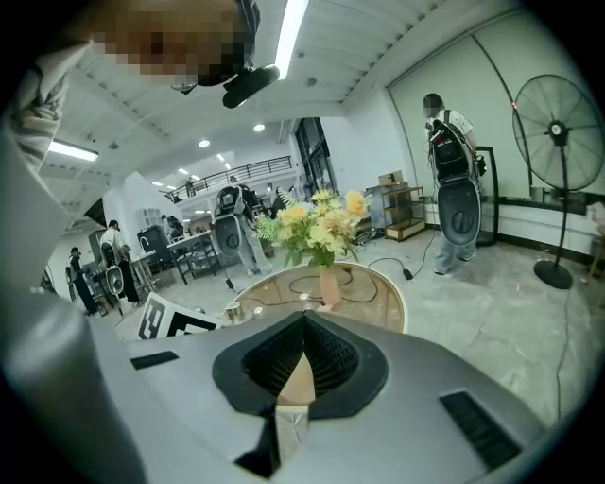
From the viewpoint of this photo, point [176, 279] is 2.4 m away.
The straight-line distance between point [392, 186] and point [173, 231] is 4.5 m.
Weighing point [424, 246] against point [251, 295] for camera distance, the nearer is point [251, 295].
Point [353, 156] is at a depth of 3.0 m.
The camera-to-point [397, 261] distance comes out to 1.3 m.
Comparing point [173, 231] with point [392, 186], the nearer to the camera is point [392, 186].
